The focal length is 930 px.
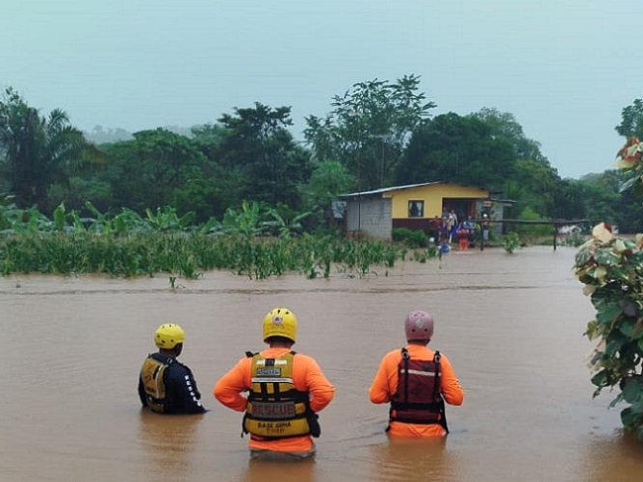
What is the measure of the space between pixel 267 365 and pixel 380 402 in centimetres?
97

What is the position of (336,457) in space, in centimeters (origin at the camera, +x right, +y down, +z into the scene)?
(10, 153, 657)

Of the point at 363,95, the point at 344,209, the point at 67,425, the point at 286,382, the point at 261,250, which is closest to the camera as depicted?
the point at 286,382

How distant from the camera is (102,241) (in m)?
22.0

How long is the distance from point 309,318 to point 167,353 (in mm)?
6671

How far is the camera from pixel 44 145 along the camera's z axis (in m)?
40.2

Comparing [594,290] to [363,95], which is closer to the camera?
[594,290]

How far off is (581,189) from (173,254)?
134ft

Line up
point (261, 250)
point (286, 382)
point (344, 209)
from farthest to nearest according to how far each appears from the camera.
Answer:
point (344, 209)
point (261, 250)
point (286, 382)

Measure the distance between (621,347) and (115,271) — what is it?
15618 millimetres

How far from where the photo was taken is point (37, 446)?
6733 millimetres

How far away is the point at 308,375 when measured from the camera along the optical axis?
5898 mm

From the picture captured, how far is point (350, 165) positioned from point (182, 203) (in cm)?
2245

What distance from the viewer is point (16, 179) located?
41.0 meters

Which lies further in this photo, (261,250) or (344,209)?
(344,209)

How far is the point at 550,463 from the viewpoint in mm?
6483

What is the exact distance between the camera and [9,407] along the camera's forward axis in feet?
26.3

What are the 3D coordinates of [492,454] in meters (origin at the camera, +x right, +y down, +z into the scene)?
(1.22, 1.53, 6.68)

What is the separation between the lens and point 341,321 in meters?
13.8

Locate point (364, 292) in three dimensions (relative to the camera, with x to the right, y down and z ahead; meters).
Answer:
(0.83, 1.00, 18.05)

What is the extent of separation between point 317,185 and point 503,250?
17030mm

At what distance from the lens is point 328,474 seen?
6.14 meters

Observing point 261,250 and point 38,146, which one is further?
point 38,146
